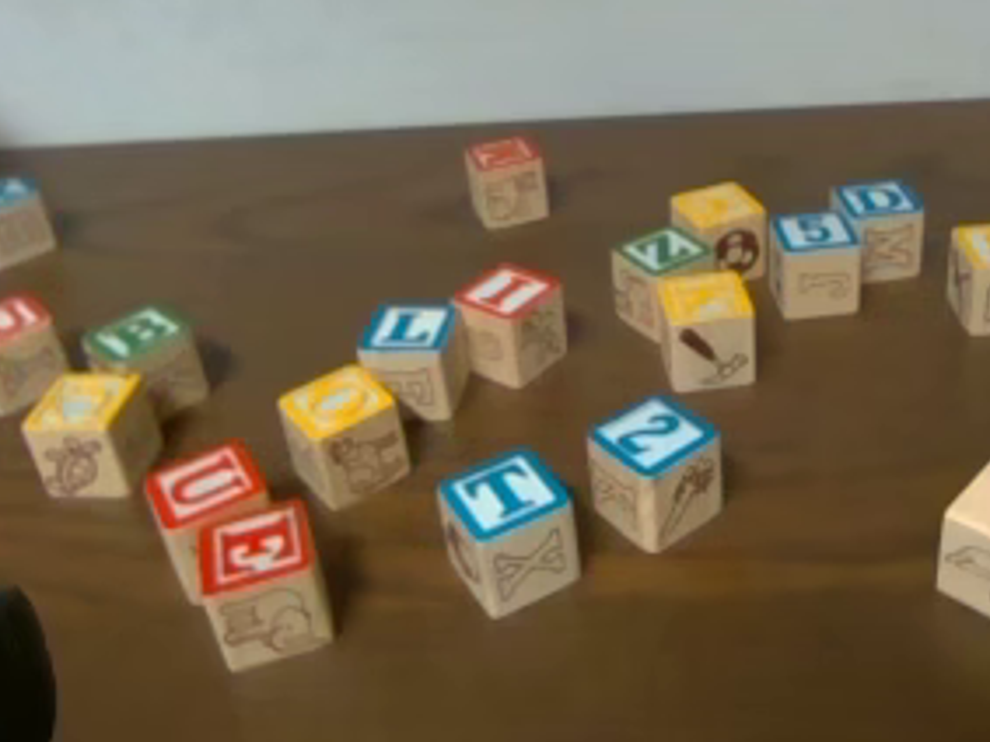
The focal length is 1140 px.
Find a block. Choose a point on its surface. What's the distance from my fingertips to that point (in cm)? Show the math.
Where the fingertips would meet: at (609, 695), depth ≈ 9.5 cm
Block: at (501, 505), depth ≈ 31.8 cm
Ahead = object depth − fingertip depth = 31.8 − 9.5 = 22.3 cm
Right of the fingertips ≈ -3.0 cm
Down from the fingertips ≈ 2.9 cm
Straight-line distance = √(ahead² + right² + down²) = √(22.3² + (-3.0)² + 2.9²) = 22.7 cm
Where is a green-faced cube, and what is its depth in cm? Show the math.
Location: (145, 341)
Edges: (124, 316), (173, 413)
Size in pixels = √((173 − 124)² + (413 − 316)²) = 109 px
Actual size ≈ 4.0 cm
Distance from the camera = focal length × actual size / size in pixels = 1140 × 4.0 / 109 = 41.8 cm
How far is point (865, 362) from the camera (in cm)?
41.6
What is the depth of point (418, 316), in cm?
40.5
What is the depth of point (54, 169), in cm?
61.9
